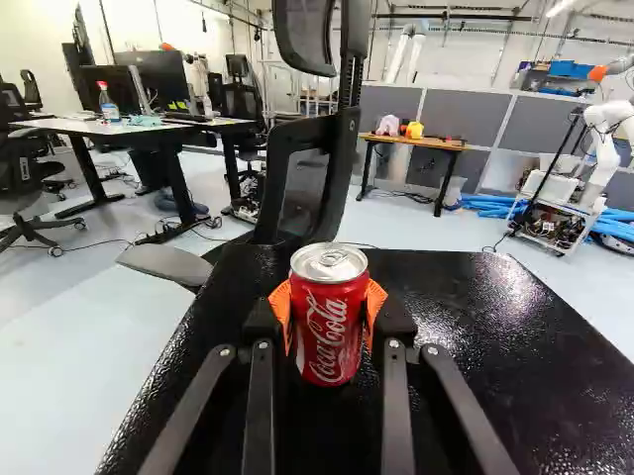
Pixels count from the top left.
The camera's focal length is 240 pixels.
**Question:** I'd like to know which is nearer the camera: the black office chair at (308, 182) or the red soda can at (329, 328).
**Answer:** The red soda can.

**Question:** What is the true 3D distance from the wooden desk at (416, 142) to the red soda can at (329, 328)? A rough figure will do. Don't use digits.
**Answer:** Two hundred fifty-seven centimetres.

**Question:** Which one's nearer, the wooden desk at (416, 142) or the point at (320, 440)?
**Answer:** The point at (320, 440).

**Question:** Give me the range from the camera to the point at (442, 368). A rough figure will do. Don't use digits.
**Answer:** Eleven centimetres.

